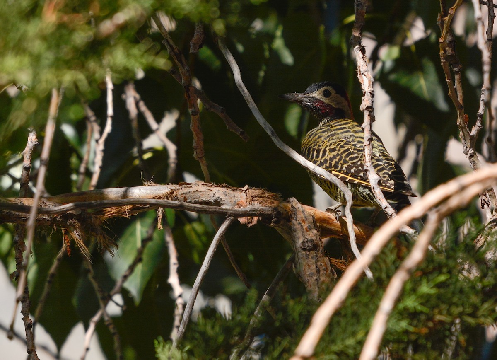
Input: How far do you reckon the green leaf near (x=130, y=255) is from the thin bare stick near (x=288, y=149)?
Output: Around 30.9 cm
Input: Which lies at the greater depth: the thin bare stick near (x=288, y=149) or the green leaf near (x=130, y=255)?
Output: The green leaf
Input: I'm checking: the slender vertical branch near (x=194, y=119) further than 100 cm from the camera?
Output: No
